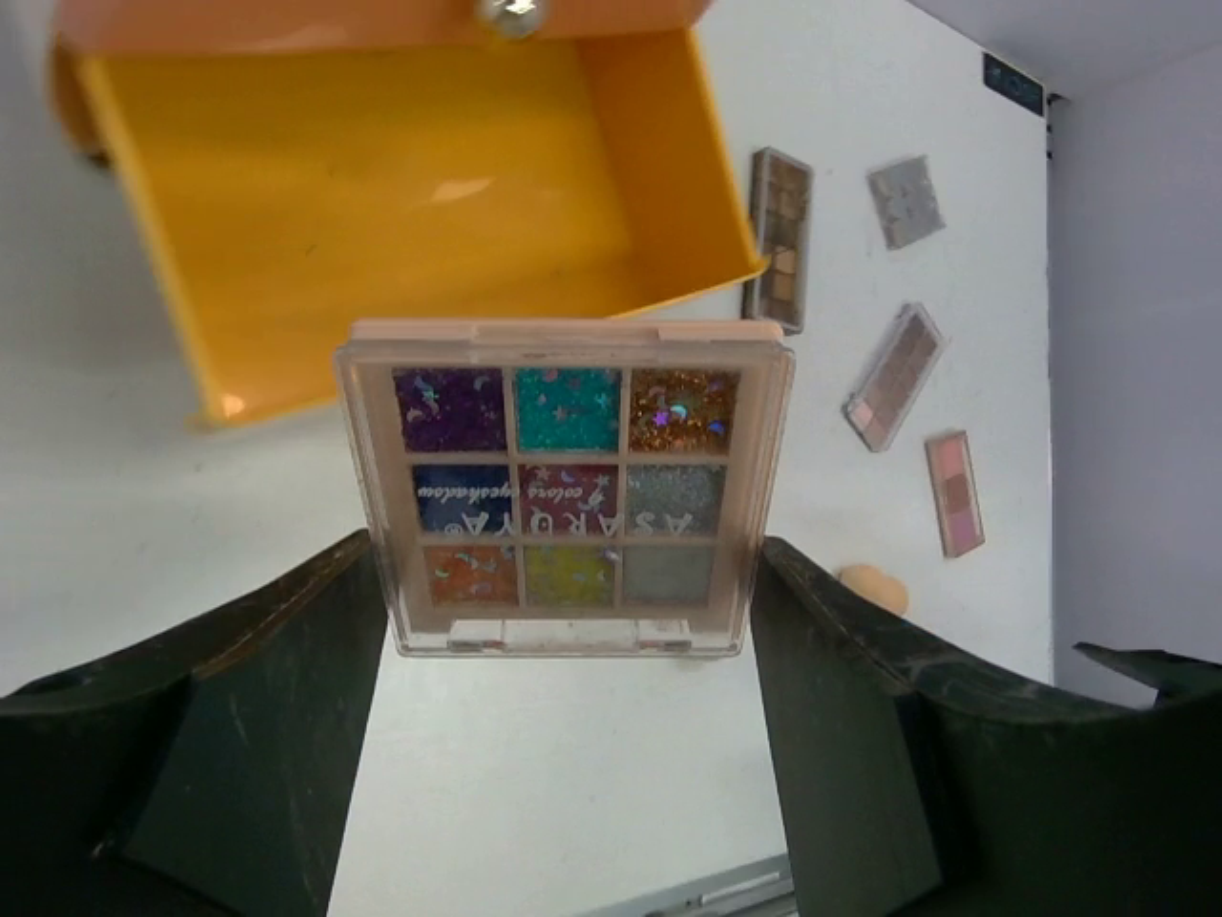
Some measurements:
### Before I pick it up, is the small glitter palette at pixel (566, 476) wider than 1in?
Yes

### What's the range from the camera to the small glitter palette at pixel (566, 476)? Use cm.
12.9cm

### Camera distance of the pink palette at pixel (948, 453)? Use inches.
25.8in

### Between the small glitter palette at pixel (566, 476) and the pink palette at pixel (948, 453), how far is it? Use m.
0.614m

